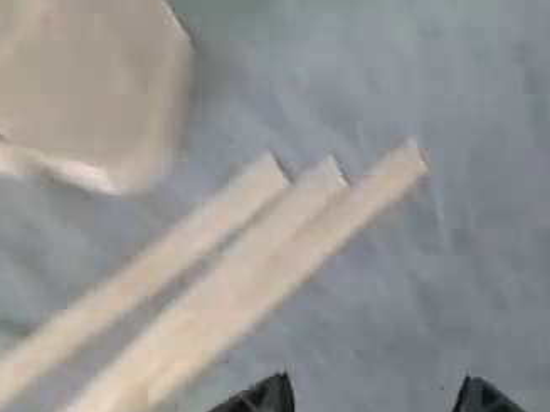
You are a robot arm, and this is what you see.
Operator: Please give distance of the point at (200, 254) from the point at (140, 313). Give it in cm. Leave out the unit.
Robot: 3.0
Operator: From this vantage point, how far off is the point at (59, 246) (cm)? Leave out the unit.
Robot: 28.1
Operator: Estimate the distance between the camera and the point at (347, 264). Give it in cm. Leave out the unit.
Robot: 27.5
Operator: Calculate the distance from the point at (73, 229) to the point at (456, 106). Give it in cm. Leave out the unit.
Robot: 14.5
Operator: Please report the distance between the lens and the point at (456, 106). Give it in cm. Leave out the unit.
Robot: 27.9
